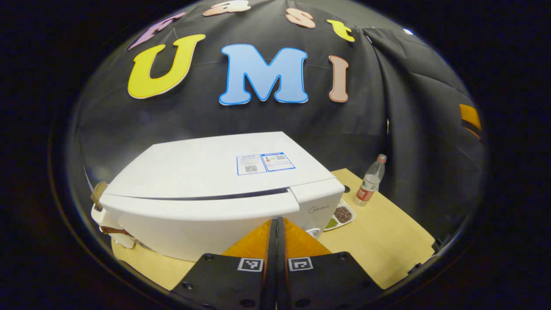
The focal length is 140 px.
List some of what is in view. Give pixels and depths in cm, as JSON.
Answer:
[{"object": "microwave", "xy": [215, 189], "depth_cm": 16.2}]

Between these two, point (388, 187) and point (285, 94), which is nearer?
point (285, 94)

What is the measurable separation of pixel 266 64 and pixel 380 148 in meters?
0.963

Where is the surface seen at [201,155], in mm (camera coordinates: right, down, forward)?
(-151, -1, 257)

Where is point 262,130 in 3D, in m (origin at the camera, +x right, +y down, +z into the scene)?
(-0.053, -0.119, 0.578)

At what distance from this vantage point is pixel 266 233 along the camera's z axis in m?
0.107

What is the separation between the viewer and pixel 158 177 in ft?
0.564

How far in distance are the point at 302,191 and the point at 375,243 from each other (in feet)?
1.333

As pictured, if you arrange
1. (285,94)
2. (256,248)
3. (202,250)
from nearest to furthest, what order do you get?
(256,248) → (202,250) → (285,94)

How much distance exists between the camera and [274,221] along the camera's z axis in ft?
0.433

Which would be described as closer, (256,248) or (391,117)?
(256,248)

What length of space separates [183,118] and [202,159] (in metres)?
0.333

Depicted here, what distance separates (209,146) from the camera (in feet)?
0.979

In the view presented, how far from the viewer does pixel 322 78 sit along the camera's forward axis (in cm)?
55.0

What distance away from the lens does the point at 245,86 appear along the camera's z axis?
48.1 cm

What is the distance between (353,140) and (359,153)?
0.134 m

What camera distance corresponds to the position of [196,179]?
0.590ft

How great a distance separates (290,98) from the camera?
553 mm
